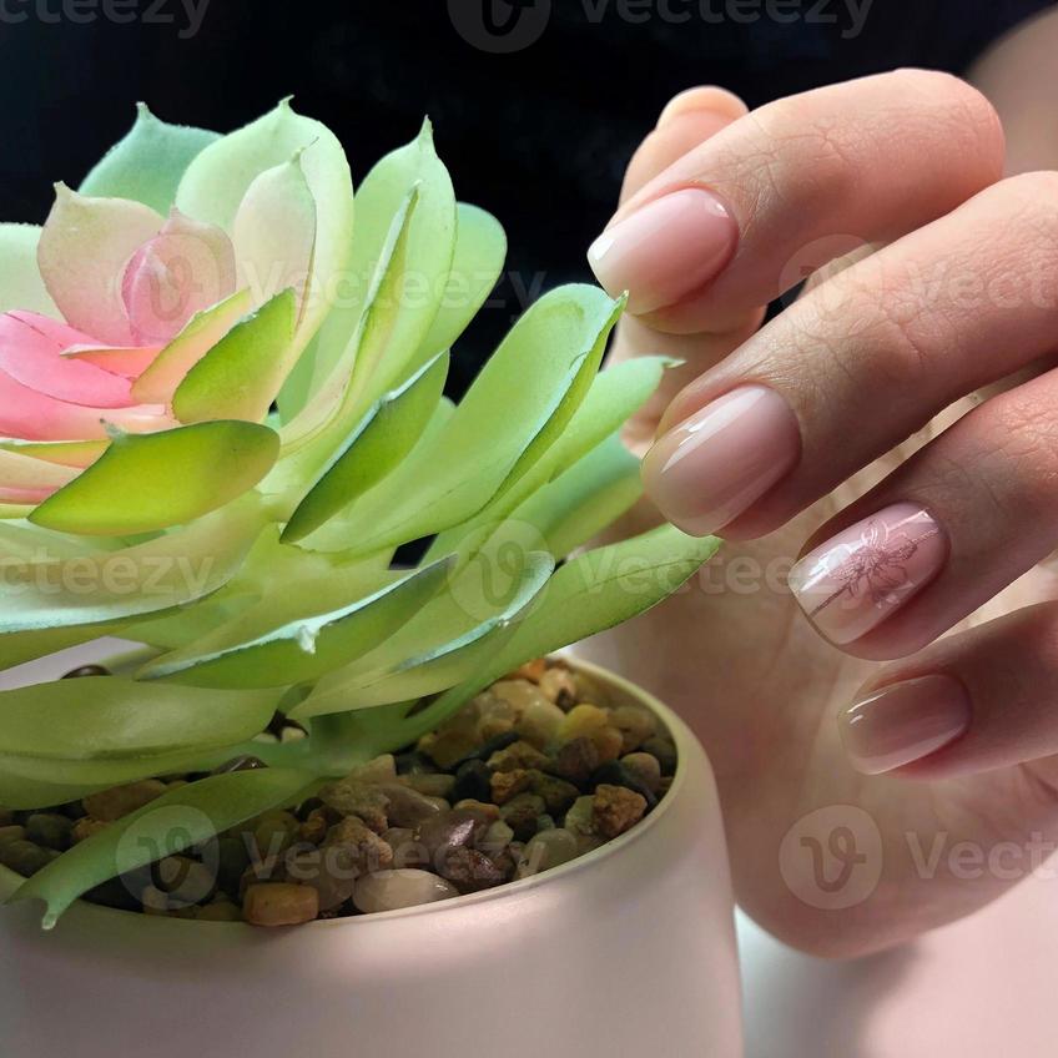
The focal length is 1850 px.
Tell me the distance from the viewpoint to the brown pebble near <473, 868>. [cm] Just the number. 18
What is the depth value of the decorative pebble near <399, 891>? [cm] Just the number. 17
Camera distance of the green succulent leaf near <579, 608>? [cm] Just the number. 18
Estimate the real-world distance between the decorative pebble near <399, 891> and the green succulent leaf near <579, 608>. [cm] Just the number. 3
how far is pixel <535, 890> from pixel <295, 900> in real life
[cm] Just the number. 2
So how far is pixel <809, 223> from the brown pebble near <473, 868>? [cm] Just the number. 8
